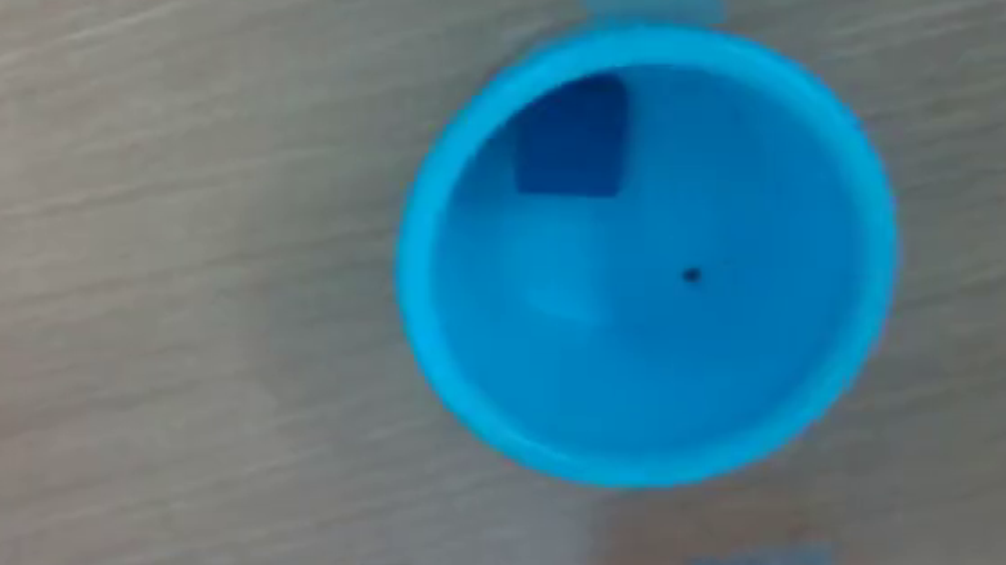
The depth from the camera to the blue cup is 29.5 centimeters.
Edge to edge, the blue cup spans 10.2 centimeters.
